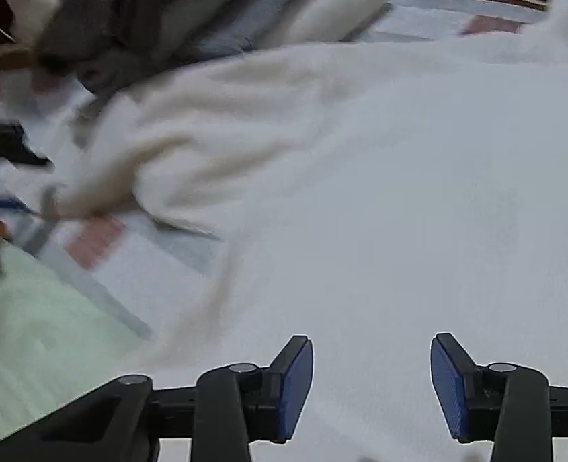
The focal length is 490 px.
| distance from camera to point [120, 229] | 44.5 centimeters |
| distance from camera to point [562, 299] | 24.8 centimeters |
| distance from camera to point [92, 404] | 8.4 centimeters |
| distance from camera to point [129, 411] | 8.1 centimeters |
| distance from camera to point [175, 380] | 28.3 centimeters |
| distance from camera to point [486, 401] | 9.0 centimeters |
